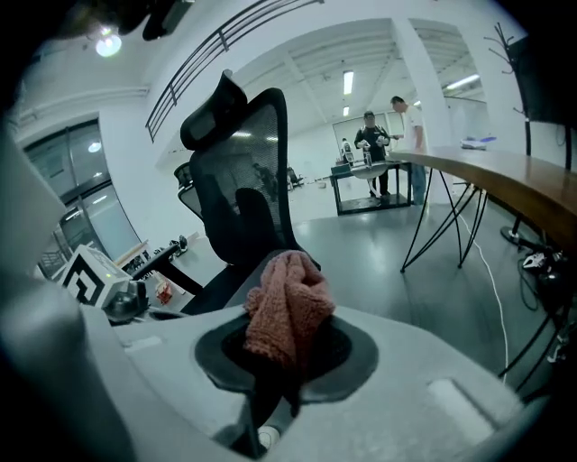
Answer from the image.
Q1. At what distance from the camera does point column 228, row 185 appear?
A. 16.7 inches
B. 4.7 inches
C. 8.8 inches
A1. A. 16.7 inches

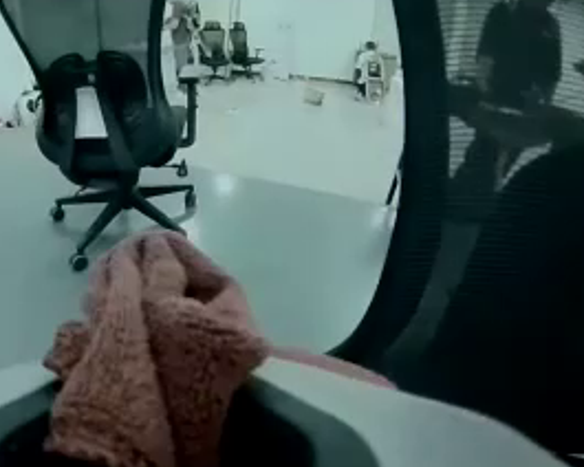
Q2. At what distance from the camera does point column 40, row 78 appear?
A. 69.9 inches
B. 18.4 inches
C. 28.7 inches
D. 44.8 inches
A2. C. 28.7 inches

